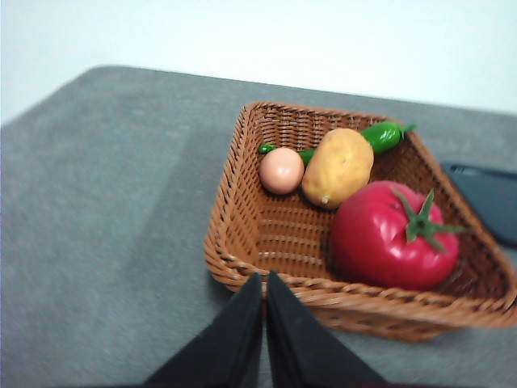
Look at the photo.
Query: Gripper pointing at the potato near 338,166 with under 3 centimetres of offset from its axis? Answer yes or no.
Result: no
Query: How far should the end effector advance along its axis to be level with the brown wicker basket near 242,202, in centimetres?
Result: 16.1 centimetres
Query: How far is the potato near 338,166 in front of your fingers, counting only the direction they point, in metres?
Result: 0.201 metres
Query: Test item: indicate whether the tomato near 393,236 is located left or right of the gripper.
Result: right
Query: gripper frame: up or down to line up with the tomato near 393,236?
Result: down
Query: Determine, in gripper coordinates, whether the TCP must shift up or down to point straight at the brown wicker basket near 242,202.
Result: down
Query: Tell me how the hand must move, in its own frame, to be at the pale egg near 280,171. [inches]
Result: 0.5 inches right, 1.1 inches down, 8.7 inches forward
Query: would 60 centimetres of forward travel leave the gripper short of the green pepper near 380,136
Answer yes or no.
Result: no
